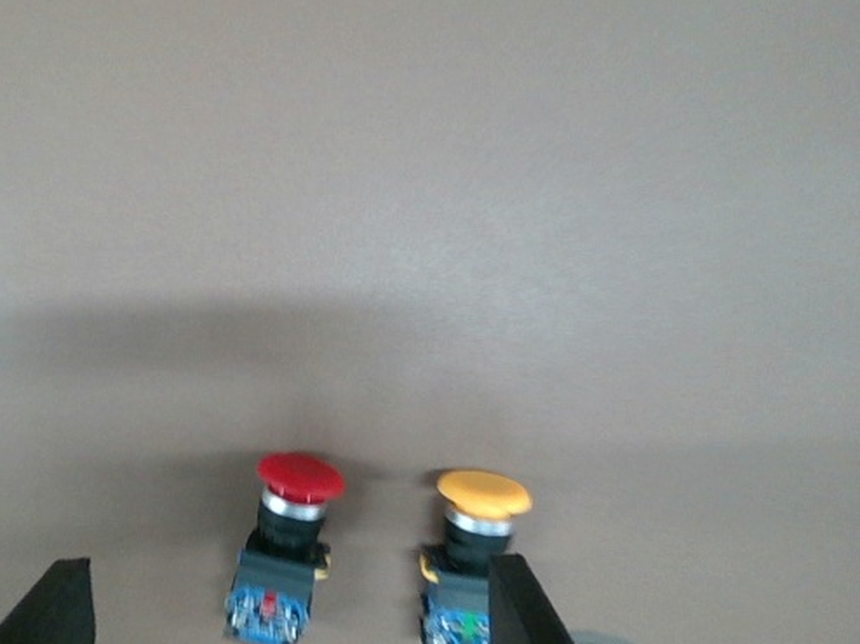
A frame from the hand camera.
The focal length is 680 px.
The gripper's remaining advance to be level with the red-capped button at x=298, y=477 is 11.7cm.
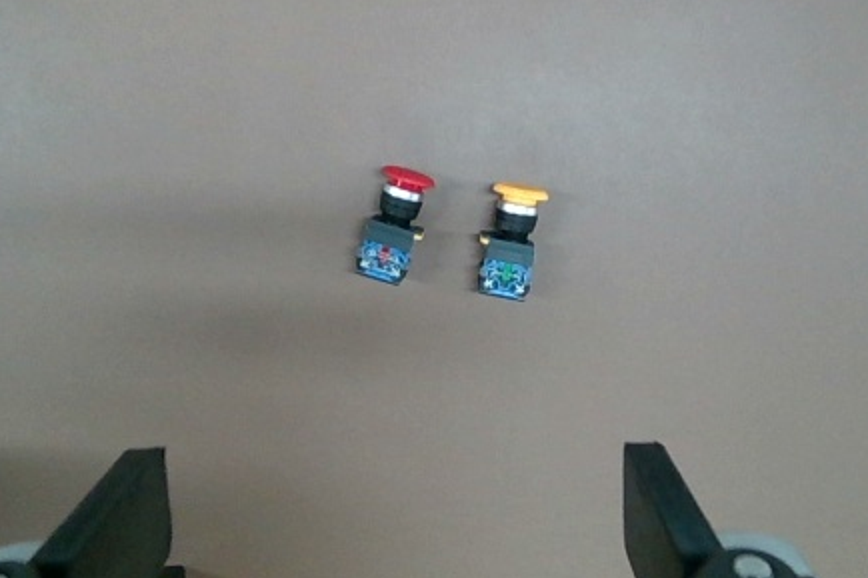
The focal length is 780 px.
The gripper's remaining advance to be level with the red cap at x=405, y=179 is 36.8cm.
